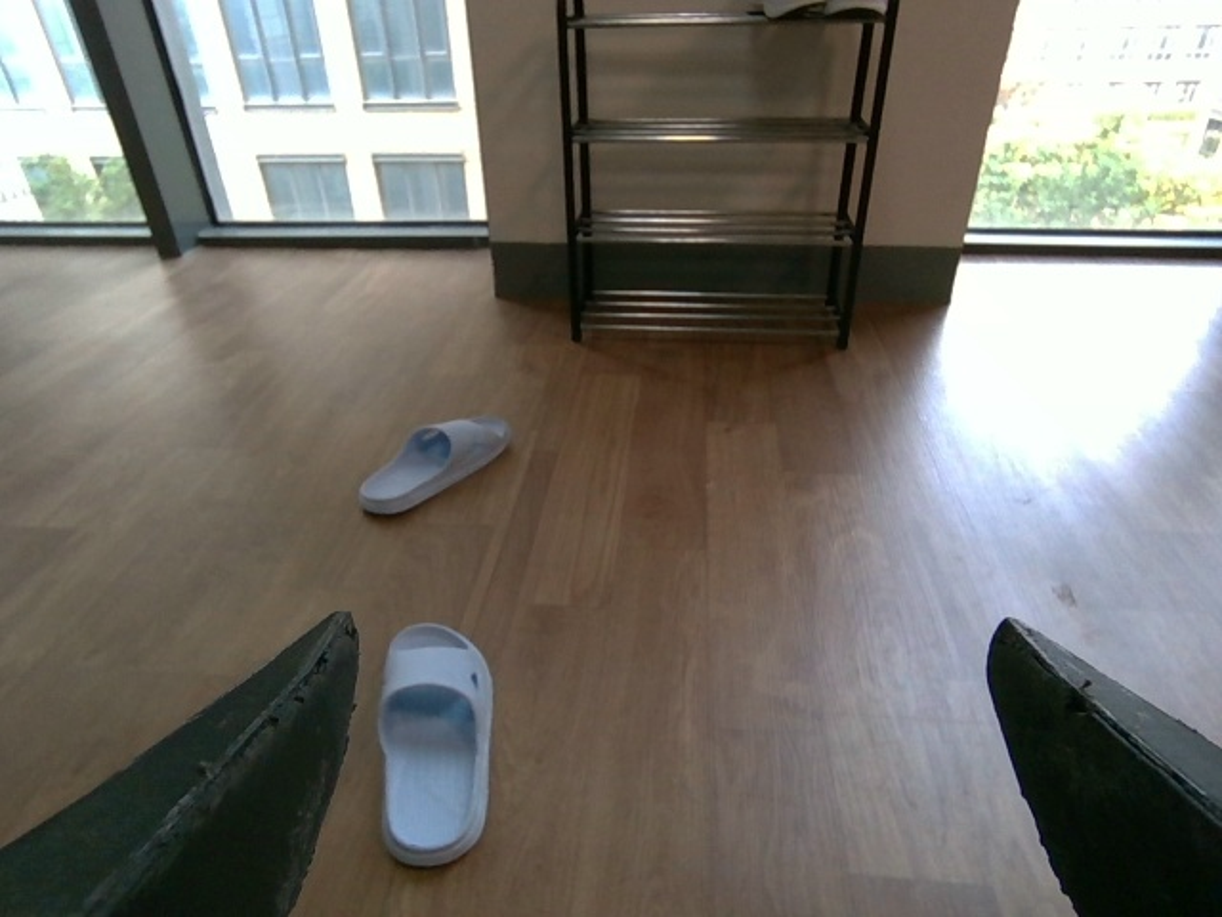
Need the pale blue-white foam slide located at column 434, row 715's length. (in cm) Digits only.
21.6
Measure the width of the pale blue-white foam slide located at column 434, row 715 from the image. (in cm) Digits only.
9.3
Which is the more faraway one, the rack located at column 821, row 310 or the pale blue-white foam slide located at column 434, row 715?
rack
